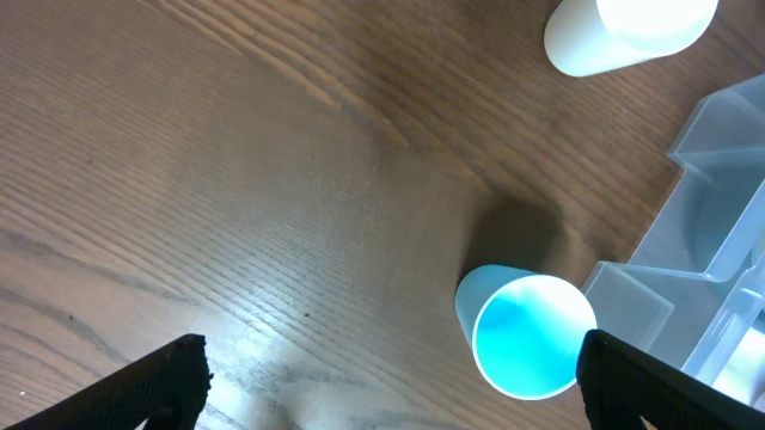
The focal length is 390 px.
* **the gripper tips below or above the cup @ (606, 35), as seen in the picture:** below
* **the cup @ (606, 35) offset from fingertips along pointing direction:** 17.6 cm
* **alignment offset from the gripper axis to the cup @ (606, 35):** right 12.9 cm and up 6.8 cm
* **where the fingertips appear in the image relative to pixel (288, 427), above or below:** above
